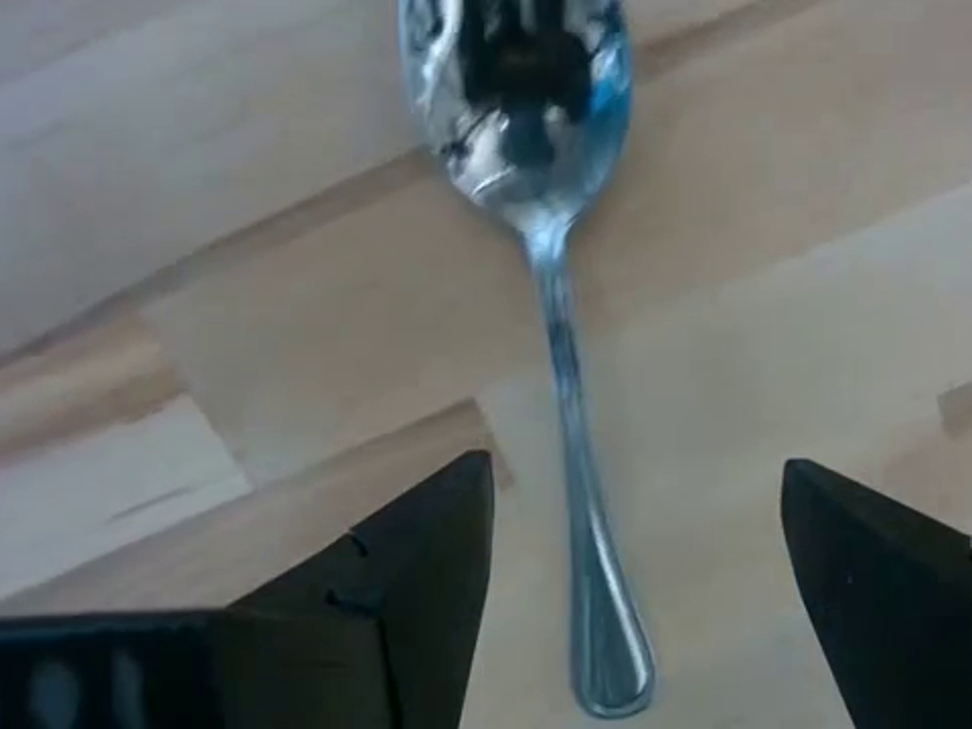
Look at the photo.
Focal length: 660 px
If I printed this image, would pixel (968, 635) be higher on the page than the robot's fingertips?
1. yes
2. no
2
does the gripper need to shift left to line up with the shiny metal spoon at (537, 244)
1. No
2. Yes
2
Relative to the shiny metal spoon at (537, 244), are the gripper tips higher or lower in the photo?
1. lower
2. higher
1
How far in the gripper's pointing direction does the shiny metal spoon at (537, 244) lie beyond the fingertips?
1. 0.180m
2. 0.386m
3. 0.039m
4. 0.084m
3
